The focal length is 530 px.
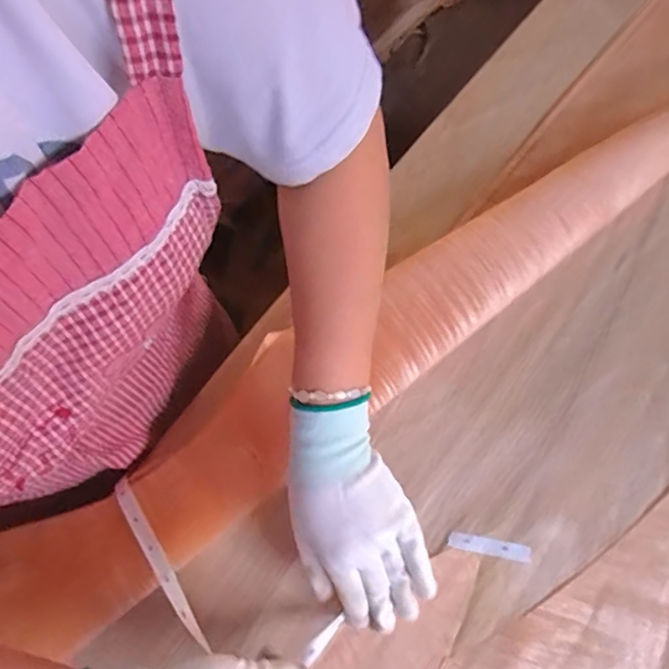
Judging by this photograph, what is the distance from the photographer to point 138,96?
23.1 centimetres

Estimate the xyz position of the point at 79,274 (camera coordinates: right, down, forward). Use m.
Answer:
(-0.120, -0.028, 0.259)

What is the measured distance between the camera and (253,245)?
1.312 meters

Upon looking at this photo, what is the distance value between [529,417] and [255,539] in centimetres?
27.0

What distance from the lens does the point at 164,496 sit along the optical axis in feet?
1.531

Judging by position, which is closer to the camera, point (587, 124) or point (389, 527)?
point (389, 527)

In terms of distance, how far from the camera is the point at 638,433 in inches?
19.07

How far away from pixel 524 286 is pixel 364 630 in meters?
0.341

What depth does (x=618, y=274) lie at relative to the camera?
0.557 m

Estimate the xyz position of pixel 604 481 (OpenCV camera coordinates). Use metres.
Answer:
(0.245, 0.133, 0.465)

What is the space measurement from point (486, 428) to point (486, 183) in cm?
29.1

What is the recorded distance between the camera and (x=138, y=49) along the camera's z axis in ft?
0.724

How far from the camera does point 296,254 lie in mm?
374

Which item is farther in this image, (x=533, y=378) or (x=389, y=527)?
(x=533, y=378)

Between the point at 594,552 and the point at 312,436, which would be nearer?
the point at 312,436

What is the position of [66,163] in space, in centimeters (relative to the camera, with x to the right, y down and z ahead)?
(-10.5, -6.7, 22.0)

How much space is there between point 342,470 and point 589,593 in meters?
0.245

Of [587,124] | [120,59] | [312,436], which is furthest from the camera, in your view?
[587,124]

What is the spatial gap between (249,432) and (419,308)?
0.191m

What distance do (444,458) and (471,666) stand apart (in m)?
0.166

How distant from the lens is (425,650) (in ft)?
1.357

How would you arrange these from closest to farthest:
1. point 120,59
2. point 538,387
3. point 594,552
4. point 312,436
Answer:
point 120,59 → point 312,436 → point 594,552 → point 538,387

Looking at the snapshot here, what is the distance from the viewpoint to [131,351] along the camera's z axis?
0.322m
